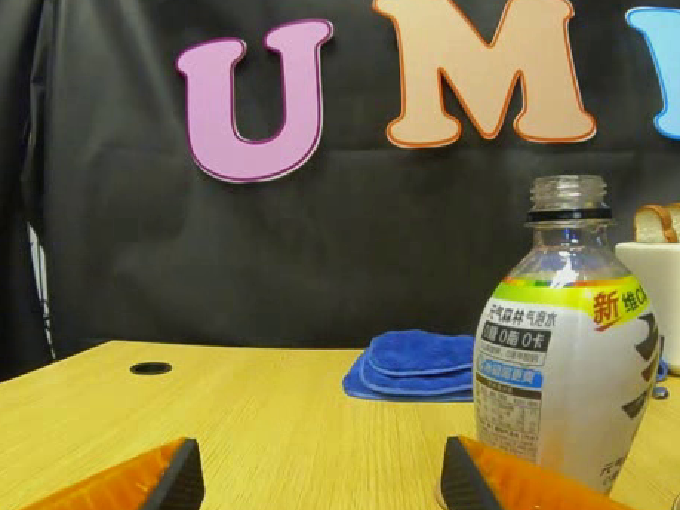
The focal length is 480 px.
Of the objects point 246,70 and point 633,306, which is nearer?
point 633,306

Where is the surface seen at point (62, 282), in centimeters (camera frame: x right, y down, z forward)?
(-50.2, 6.2, 75.6)

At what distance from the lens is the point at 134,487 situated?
0.105 metres

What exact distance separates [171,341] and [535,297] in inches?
29.16

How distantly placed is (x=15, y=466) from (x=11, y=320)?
55.8 centimetres

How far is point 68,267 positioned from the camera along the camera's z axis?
756mm

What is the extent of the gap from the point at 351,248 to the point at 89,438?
1.652 feet

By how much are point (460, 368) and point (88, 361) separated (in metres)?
0.503

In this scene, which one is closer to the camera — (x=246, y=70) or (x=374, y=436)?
(x=374, y=436)

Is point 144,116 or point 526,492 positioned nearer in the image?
point 526,492

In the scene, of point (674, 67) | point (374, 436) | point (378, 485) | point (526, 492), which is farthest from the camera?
point (674, 67)

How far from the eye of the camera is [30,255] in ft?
2.457

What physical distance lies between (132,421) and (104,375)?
175 millimetres

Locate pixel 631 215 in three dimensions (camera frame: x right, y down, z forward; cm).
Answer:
(50.2, -7.1, 70.3)

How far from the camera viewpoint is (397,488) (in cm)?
28.3

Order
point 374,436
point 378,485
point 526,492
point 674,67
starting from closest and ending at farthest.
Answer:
point 526,492 < point 378,485 < point 374,436 < point 674,67

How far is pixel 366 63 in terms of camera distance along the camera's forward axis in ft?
2.401

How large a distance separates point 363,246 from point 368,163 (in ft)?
0.491

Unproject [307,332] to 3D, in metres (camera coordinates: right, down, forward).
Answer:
(-0.052, 0.143, 0.754)

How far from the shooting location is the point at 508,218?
2.403 ft

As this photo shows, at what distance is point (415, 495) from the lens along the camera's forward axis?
0.272 metres

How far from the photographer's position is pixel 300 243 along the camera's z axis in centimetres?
74.9

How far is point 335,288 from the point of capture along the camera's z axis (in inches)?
29.48
